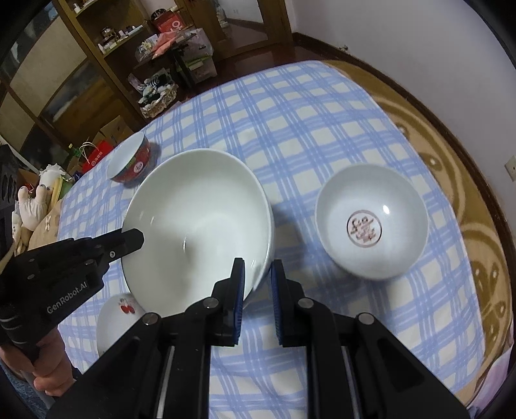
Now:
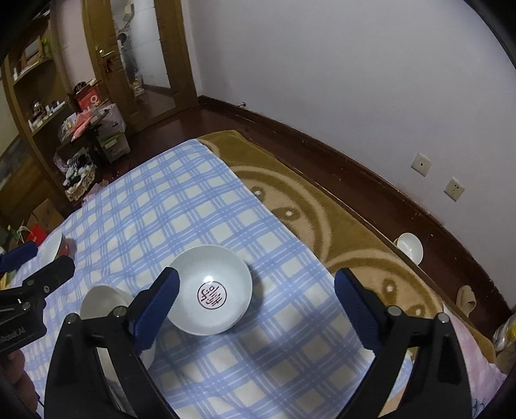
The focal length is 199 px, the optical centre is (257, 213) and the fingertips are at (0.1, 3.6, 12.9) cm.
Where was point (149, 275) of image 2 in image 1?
[276, 189]
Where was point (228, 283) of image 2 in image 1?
[386, 217]
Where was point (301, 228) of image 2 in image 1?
[443, 181]
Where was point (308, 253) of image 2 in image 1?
[450, 210]
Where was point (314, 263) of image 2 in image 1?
[453, 222]
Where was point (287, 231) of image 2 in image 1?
[433, 179]
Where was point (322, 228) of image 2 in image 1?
[458, 190]
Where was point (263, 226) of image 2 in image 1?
[414, 166]
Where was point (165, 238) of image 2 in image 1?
[303, 149]
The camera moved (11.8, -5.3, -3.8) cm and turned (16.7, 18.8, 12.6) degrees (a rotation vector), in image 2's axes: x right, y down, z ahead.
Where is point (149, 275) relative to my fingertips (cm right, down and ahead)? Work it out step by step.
Same point in image 1: (276, 189)
Lens distortion: too large to triangulate
Estimated depth ≈ 27.2 cm
Right of the camera ≈ -17.2 cm
Down from the camera ≈ 9.8 cm
Offset = (right, down, depth) - fingertips = (-17.2, 9.8, 27.2) - (0.1, 3.6, 12.9) = (-17.3, 6.2, 14.3) cm
Would the fingertips close on that exact spot? no
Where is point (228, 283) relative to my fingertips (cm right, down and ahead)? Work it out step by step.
Same point in image 1: (386, 217)
Lens distortion: too large to triangulate
Estimated depth ≈ 25.5 cm
Right of the camera ≈ -3.9 cm
Down from the camera ≈ 9.4 cm
Offset = (right, down, depth) - fingertips = (-3.9, 9.4, 25.5) - (0.1, 3.6, 12.9) = (-4.0, 5.8, 12.6) cm
Would the fingertips close on that exact spot? no
